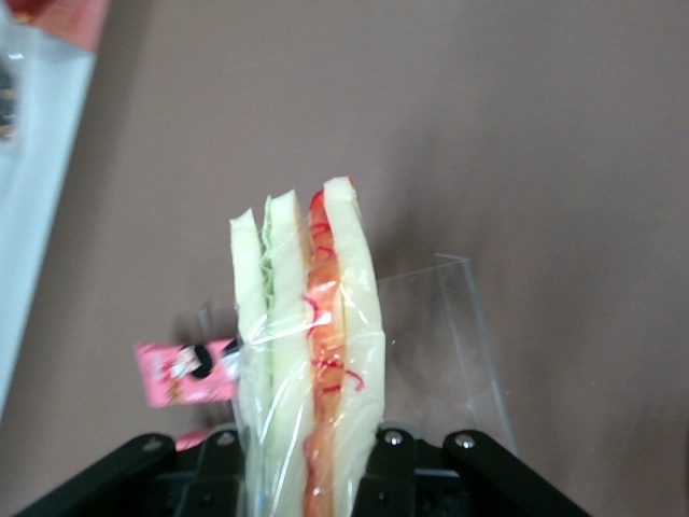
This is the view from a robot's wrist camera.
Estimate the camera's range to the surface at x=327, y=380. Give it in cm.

~11.2 cm

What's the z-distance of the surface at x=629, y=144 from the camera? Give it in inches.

~14.2 in

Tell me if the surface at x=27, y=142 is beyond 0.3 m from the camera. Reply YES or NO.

YES

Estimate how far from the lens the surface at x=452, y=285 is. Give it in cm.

~38.4 cm

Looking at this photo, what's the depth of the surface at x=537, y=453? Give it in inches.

~15.0 in

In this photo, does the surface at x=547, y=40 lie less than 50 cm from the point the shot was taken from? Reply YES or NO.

YES

